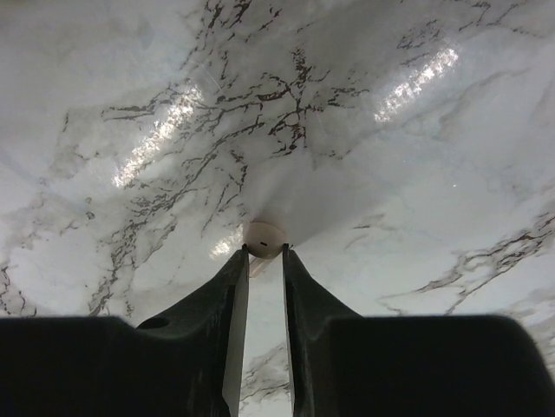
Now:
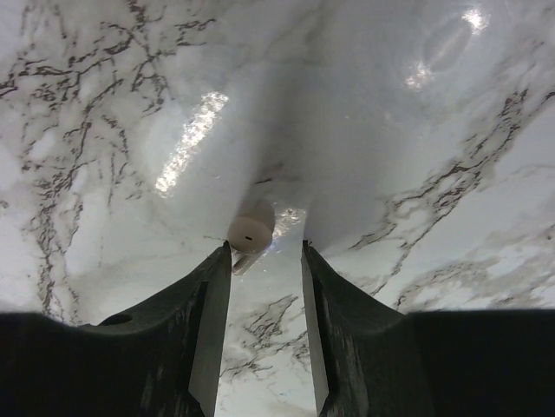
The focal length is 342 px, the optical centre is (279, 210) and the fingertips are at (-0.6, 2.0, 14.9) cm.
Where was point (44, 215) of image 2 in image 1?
[130, 231]
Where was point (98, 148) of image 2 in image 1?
[214, 177]
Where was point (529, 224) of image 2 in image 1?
out of view
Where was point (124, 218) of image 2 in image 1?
[214, 243]
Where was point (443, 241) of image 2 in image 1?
[495, 292]
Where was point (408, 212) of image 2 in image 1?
[474, 266]
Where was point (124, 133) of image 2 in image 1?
[246, 168]
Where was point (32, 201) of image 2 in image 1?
[122, 217]
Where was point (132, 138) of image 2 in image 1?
[252, 174]
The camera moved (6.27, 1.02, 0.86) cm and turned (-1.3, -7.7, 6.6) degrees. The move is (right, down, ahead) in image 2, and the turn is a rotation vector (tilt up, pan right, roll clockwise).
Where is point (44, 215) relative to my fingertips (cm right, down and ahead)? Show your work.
Same point in image 1: (130, 231)
Lens distortion: small
Without the rotation = (130, 231) rotated by (1.3, 7.7, -6.6) degrees = (185, 236)
Disparity in x = 185 − 44 = 141 px
Pixels from centre = 185 − 279 = -94 px
Depth = (focal length × move right − pixels from centre × move ahead) / disparity = (342 × 6.27 − (-94) × 0.86) / 141 = (2144.34 − (-80.84)) / 141 = 2225.18 / 141 = 15.8 cm
Right of the camera ≈ -11.1 cm
Down from the camera ≈ 0.3 cm
Offset = (right, down, depth) − fingertips = (-11.1, 0.3, 15.8) − (-0.6, 2.0, 14.9) = (-10.5, -1.7, 0.9) cm
If I closed now, would that point be between the fingertips? no
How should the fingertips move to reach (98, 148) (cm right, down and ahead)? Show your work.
Same point in image 1: (214, 177)
Lens distortion: small
Without the rotation = (214, 177) rotated by (1.3, 7.7, -6.6) degrees = (257, 175)
Disparity in x = 257 − 98 = 159 px
Pixels from centre = 257 − 279 = -22 px
Depth = (focal length × move right − pixels from centre × move ahead) / disparity = (342 × 6.27 − (-22) × 0.86) / 159 = (2144.34 − (-18.92)) / 159 = 2163.26 / 159 = 13.6 cm
Right of the camera = (x − centre x) × depth / focal length = (98 − 279) × 13.6 / 342 = -7.2 cm
Down from the camera = (y − centre y) × depth / focal length = (148 − 210) × 13.6 / 342 = -2.5 cm
Offset = (right, down, depth) − fingertips = (-7.2, -2.5, 13.6) − (-0.6, 2.0, 14.9) = (-6.6, -4.5, -1.3) cm
If I closed now, would that point be between the fingertips? no
